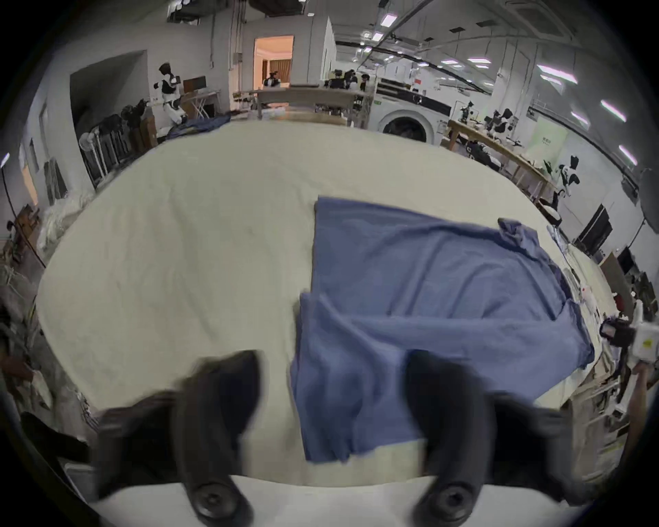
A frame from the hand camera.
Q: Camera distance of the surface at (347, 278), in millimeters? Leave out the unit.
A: 224
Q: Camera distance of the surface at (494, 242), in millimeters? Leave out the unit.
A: 304
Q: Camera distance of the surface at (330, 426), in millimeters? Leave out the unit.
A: 126
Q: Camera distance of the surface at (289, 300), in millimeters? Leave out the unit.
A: 199
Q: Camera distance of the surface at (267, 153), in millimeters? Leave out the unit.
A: 449
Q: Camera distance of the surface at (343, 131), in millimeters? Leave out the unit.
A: 716
